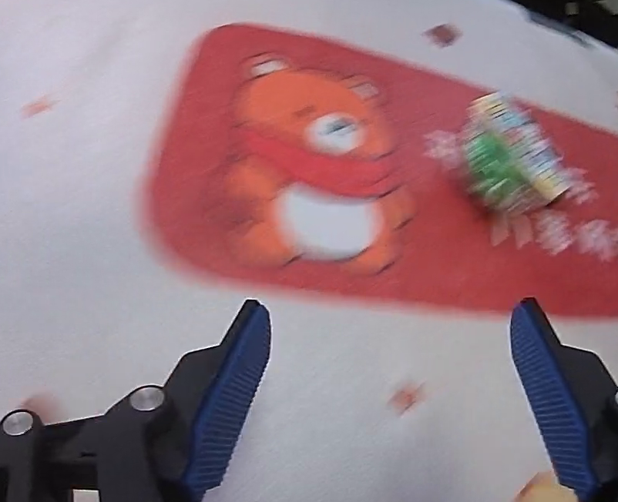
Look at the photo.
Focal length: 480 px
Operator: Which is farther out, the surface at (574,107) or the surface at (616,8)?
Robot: The surface at (616,8)
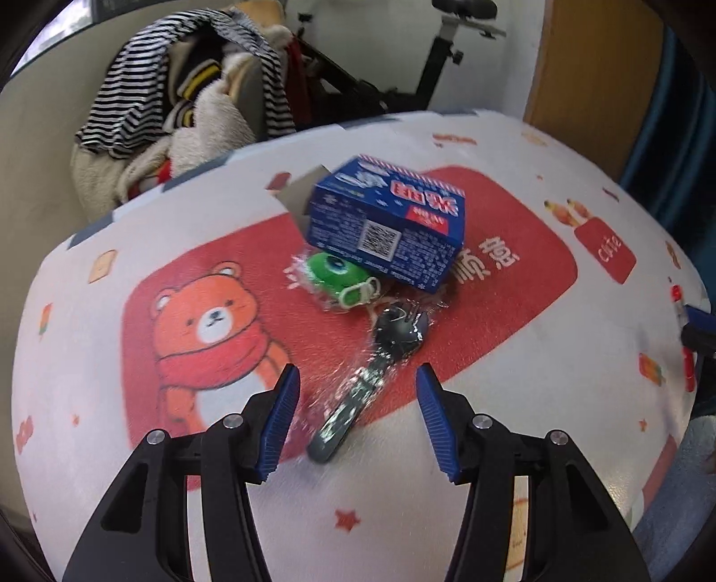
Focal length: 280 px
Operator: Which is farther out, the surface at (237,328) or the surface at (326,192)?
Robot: The surface at (237,328)
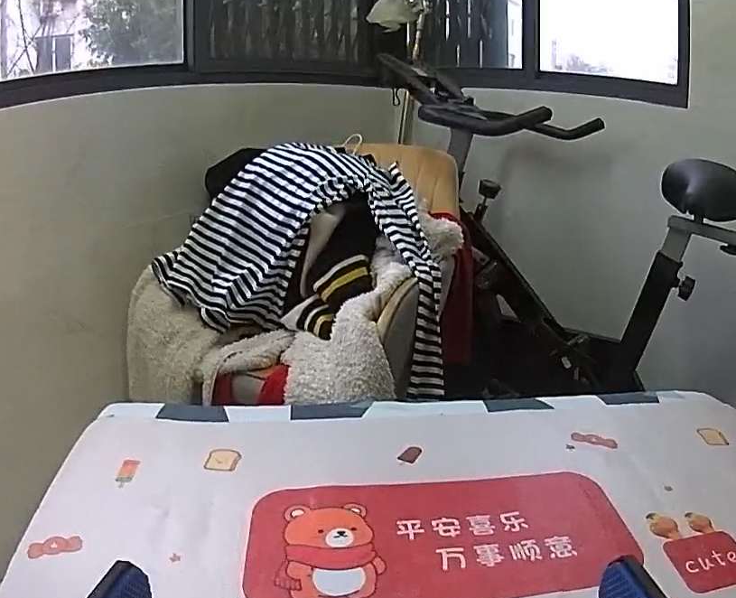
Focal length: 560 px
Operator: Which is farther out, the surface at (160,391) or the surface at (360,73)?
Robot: The surface at (360,73)
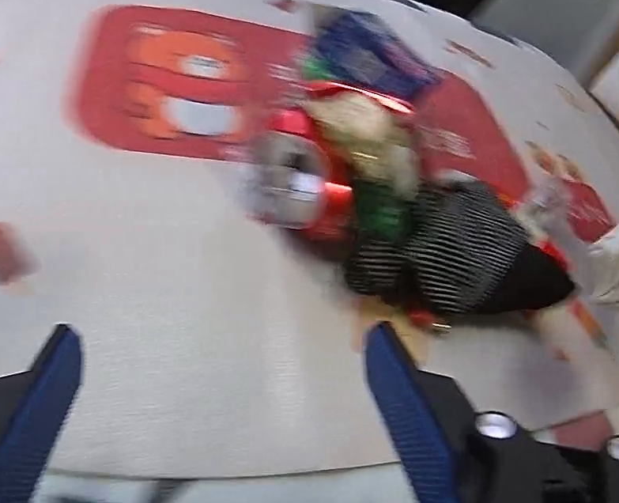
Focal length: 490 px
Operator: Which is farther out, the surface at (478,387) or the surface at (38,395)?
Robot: The surface at (478,387)
